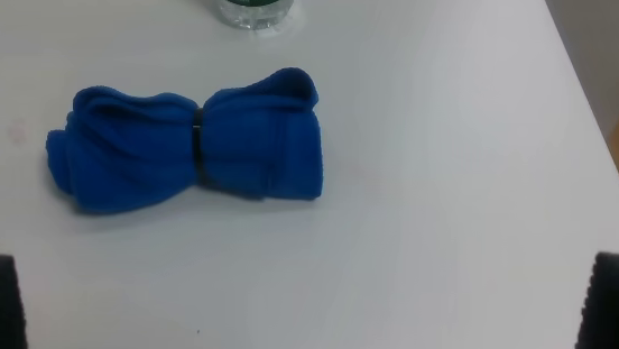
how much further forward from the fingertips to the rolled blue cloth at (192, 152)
~10.5 in
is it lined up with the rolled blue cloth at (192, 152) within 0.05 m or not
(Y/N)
N
